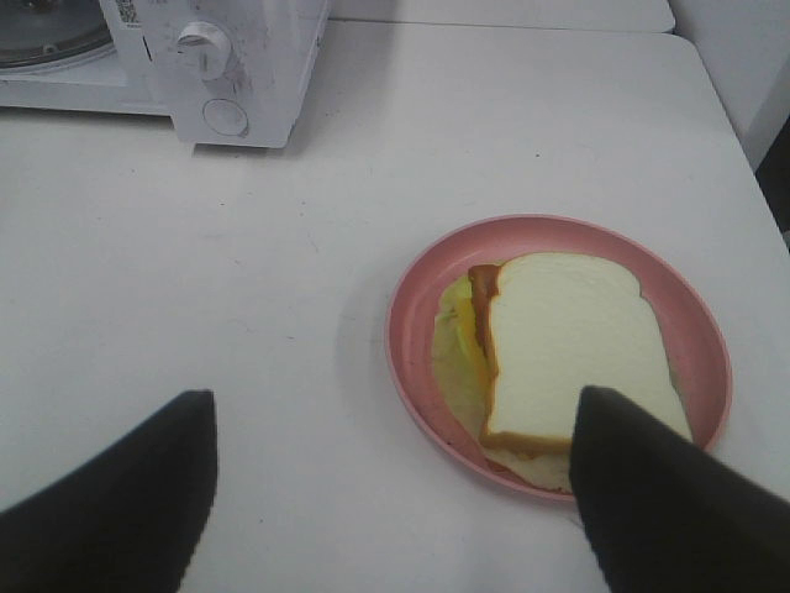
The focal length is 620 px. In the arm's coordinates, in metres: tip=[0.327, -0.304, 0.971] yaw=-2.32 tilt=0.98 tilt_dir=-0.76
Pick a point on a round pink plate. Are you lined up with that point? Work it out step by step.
Round pink plate: pixel (420, 310)
Where the gripper would land if lowered vertically: below the image
Gap right in the image ≈ 0.027 m
Gap up in the image ≈ 0.179 m
Image right, in the arm's axes = (cos(yaw), sin(yaw)) = (cos(-2.32), sin(-2.32)) = (-0.681, -0.732)
Image up, in the arm's axes = (-sin(yaw), cos(yaw)) = (0.732, -0.681)
Move = gap right × image right + gap up × image up = 0.027 × (-0.681, -0.732) + 0.179 × (0.732, -0.681) = (0.113, -0.142) m
Target = tip + move = (0.327, -0.304) + (0.113, -0.142) = (0.440, -0.446) m
Length of the move = √(0.113² + (-0.142)²) = 0.181 m
Lined up (within 0.02 m)? 0.181 ≥ 0.02, so no
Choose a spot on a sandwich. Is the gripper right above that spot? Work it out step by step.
Sandwich: pixel (562, 347)
Where the gripper would land if lowered vertically: below the image
Gap right in the image ≈ 0.104 m
Gap up in the image ≈ 0.127 m
Image right, in the arm's axes = (cos(yaw), sin(yaw)) = (cos(-2.32), sin(-2.32)) = (-0.681, -0.732)
Image up, in the arm's axes = (-sin(yaw), cos(yaw)) = (0.732, -0.681)
Move = gap right × image right + gap up × image up = 0.104 × (-0.681, -0.732) + 0.127 × (0.732, -0.681) = (0.022, -0.163) m
Target = tip + move = (0.327, -0.304) + (0.022, -0.163) = (0.349, -0.467) m
Length of the move = √(0.022² + (-0.163)²) = 0.164 m
Lined up (within 0.02 m)? 0.164 ≥ 0.02, so no
